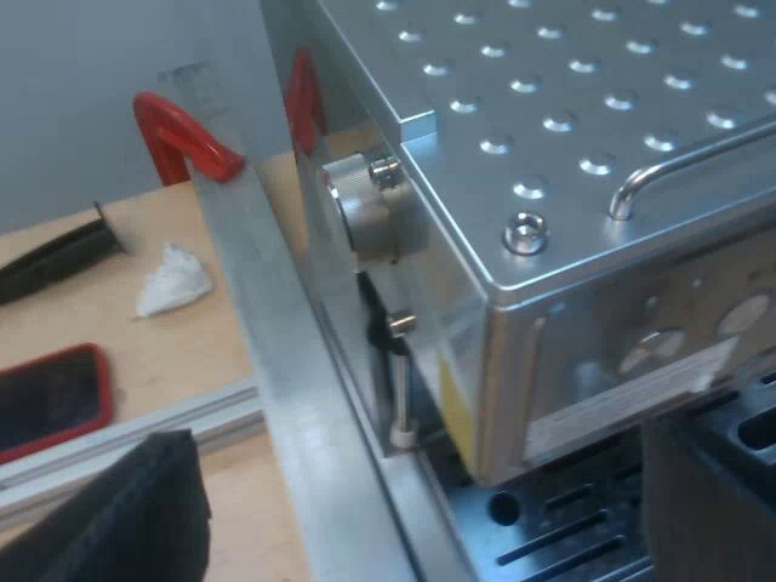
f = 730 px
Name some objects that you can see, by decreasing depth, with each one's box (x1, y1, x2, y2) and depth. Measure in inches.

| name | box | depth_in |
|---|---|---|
| red clamp | [133, 92, 245, 186] | 24.2 |
| dark green tool | [0, 202, 126, 306] | 23.7 |
| crumpled white tissue | [136, 242, 212, 318] | 22.4 |
| red smartphone | [0, 343, 113, 464] | 20.4 |
| silver espresso machine | [297, 0, 776, 582] | 6.6 |

